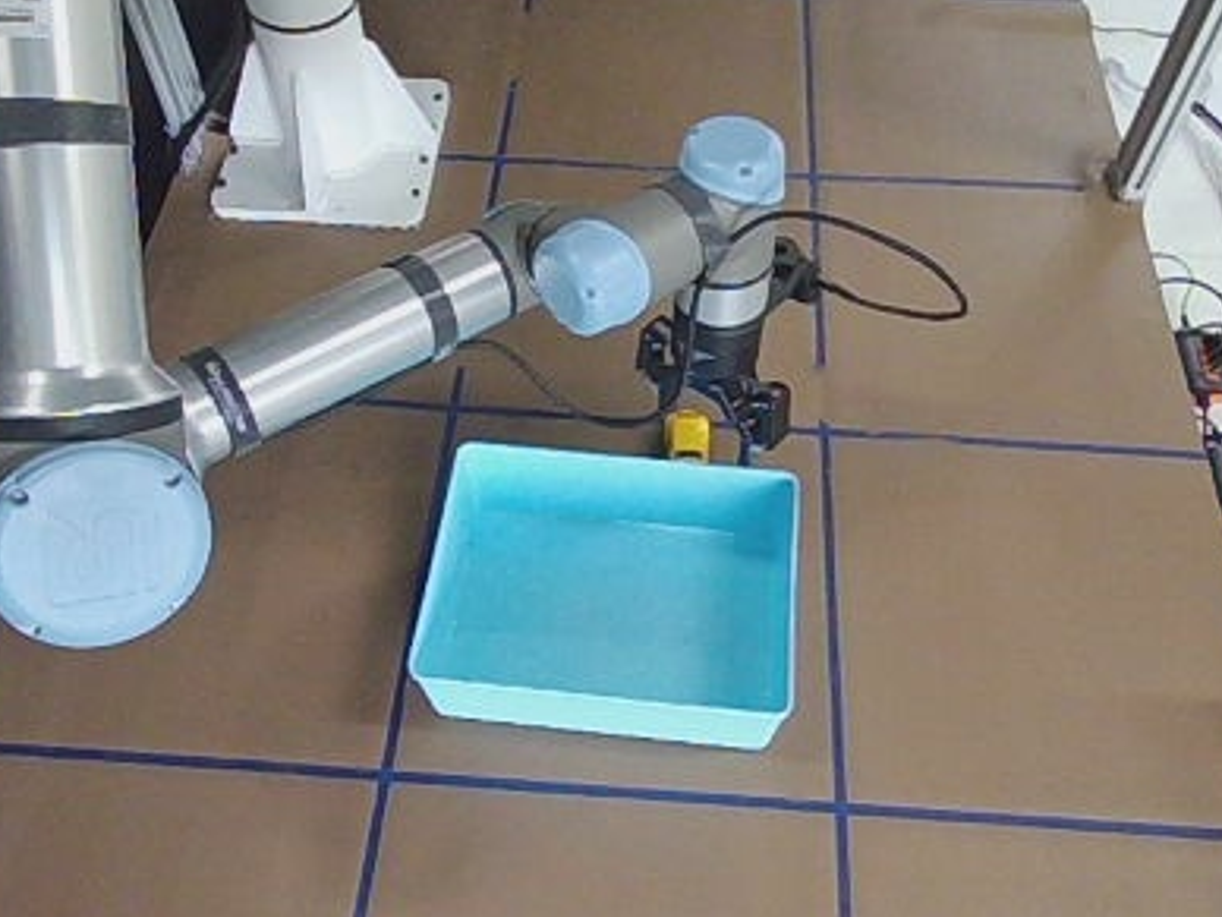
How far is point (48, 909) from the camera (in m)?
0.96
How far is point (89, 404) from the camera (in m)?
0.60
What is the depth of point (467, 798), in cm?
100.9
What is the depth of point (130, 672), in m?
1.08
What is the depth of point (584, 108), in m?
1.54
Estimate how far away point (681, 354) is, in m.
0.96
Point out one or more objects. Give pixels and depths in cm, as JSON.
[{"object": "orange black connector box", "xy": [1207, 354], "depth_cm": 138.3}]
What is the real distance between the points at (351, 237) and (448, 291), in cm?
59.0
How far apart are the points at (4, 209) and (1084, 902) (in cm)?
93.4
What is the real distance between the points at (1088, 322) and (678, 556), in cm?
56.7
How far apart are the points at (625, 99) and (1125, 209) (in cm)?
64.9
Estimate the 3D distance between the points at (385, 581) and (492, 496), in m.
0.13
